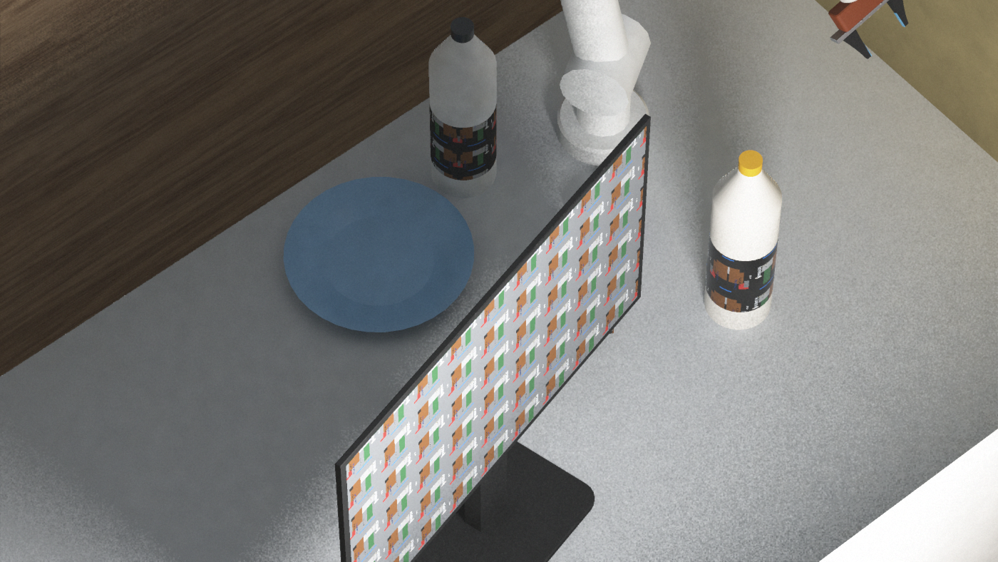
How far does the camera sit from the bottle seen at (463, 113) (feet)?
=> 16.3
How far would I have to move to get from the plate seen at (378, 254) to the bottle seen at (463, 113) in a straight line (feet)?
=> 0.8
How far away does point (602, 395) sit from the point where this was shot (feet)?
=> 16.2
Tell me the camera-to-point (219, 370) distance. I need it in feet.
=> 16.3
